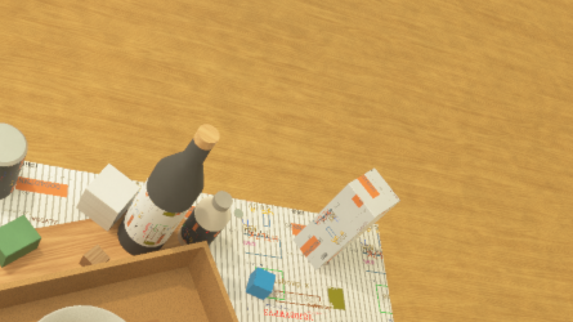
Estimate the distance between the camera and the spot at (137, 313). Reply in plain English. Answer: The distance from the camera to the spot at (137, 313) comes out to 115.3 cm.
So how far away from us is the block @ (107, 197) in this picture? Reply in plain English. Answer: The camera depth at the block @ (107, 197) is 116.7 cm.
What's the distance to the spot at (31, 309) from the camera position? Reply in plain English. Answer: In this image, the depth of the spot at (31, 309) is roughly 108.3 cm.
Tell me how far it is between the block @ (107, 197) and the spot at (1, 262). Reply in plain English. Answer: A straight line from the block @ (107, 197) to the spot at (1, 262) would be 17.9 cm long.
What distance is the spot at (213, 282) from the camera at? Reply in plain English. Answer: The camera is separated from the spot at (213, 282) by 117.4 cm.
Give me the depth of the spot at (184, 233). Reply in plain English. Answer: The camera sees the spot at (184, 233) at a depth of 123.8 cm.
